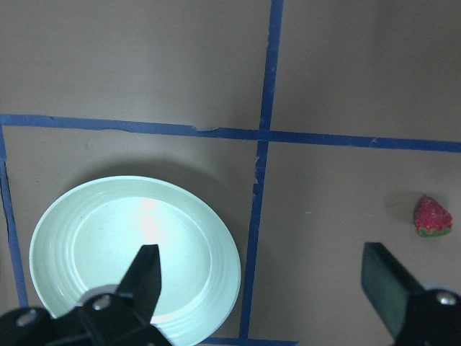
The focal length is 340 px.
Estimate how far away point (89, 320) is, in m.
0.092
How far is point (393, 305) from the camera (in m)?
0.116
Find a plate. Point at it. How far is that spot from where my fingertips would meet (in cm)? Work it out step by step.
Where the fingertips would meet: pixel (260, 253), depth: about 15.9 cm
Plate: pixel (88, 237), depth: about 32.3 cm
Forward = object depth - fingertip depth = 32.3 - 15.9 = 16.4 cm
Right of the fingertips: about -15.3 cm
Down from the fingertips: about 2.4 cm
Distance = sqrt(forward^2 + right^2 + down^2) = sqrt(16.4^2 + (-15.3)^2 + 2.4^2) = 22.6 cm
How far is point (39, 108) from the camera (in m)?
0.291
